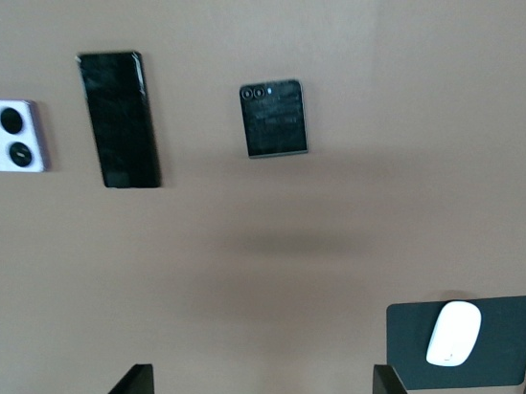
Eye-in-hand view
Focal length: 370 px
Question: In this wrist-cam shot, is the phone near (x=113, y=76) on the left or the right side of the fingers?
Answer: My answer: left.

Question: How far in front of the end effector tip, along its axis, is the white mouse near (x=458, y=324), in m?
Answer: Approx. 0.340 m.

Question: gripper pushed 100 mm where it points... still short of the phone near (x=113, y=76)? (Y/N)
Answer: Y

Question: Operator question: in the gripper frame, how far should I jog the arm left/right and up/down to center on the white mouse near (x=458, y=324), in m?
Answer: The gripper should go 0.246 m right and 0.094 m down.

